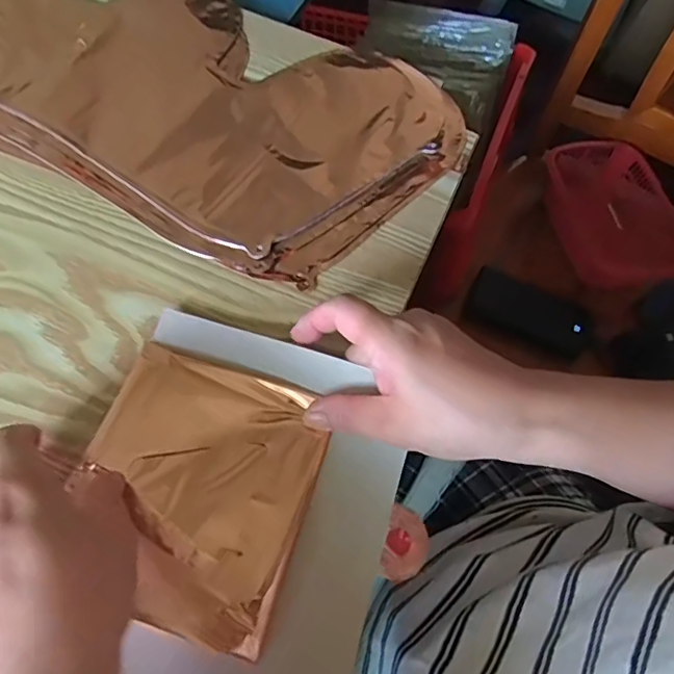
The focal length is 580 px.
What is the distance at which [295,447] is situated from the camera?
1.062 ft

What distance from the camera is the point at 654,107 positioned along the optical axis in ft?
2.730

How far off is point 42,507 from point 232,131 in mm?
292

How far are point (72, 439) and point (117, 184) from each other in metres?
0.179

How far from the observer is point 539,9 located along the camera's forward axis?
5.553 ft

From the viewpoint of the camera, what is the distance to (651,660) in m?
0.224

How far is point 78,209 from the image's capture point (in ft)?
1.297

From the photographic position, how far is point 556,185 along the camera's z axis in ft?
2.545

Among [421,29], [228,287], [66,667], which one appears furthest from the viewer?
[421,29]

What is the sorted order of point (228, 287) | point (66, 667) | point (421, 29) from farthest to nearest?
point (421, 29) > point (228, 287) > point (66, 667)

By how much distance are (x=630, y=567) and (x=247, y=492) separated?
0.637ft

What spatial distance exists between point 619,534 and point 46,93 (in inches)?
19.09

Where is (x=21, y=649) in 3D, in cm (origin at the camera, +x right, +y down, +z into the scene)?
(-10.8, 10.7, 20.0)

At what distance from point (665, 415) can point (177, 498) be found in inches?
9.96

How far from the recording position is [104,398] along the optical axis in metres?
0.339

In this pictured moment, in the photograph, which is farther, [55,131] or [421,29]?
[421,29]

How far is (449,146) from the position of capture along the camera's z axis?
0.435 meters

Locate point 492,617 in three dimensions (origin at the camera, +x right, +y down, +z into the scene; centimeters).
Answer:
(8.8, 15.9, 33.2)

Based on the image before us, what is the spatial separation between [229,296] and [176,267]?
4.1 cm

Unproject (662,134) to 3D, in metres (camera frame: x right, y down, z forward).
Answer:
(0.472, -0.294, 0.849)

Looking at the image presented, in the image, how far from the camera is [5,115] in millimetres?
419

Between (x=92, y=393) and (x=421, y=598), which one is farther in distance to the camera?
(x=421, y=598)

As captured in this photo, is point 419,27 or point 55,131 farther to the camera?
point 419,27
